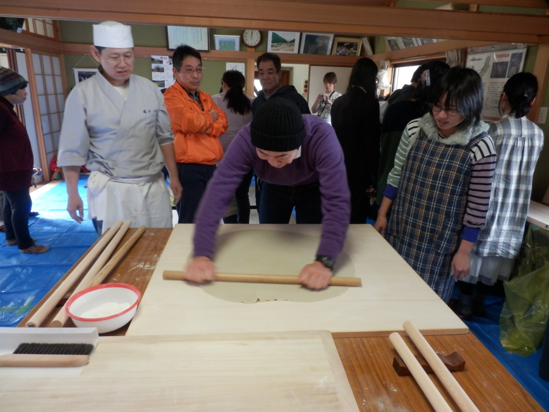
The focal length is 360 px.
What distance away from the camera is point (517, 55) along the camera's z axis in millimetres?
2225

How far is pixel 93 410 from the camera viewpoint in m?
0.58

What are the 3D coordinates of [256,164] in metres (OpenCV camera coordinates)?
(-0.06, -0.14, 1.20)

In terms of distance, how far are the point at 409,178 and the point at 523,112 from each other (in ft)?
2.49

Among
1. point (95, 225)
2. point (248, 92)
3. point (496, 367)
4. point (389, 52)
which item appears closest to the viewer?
point (496, 367)

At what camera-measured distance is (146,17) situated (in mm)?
1620

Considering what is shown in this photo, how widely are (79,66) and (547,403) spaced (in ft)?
18.4

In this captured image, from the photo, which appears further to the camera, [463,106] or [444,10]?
[444,10]

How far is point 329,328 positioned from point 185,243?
62cm

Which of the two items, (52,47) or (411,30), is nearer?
(411,30)

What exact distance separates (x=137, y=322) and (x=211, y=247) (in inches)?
12.2

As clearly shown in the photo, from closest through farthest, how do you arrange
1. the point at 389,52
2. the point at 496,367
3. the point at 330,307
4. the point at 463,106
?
the point at 496,367
the point at 330,307
the point at 463,106
the point at 389,52

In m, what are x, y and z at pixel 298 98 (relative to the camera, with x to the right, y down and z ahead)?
(0.13, -0.59, 2.00)

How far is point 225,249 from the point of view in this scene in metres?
1.19

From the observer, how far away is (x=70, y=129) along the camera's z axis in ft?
4.67

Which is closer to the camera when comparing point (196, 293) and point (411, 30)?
point (196, 293)

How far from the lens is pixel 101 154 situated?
152 centimetres

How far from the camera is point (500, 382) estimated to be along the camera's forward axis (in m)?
0.69

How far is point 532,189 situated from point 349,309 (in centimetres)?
194

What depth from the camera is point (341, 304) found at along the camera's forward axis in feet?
2.99

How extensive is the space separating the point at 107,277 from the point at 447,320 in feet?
2.94

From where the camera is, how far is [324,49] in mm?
4867

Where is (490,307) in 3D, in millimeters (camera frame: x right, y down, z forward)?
(1247, 583, 2104)
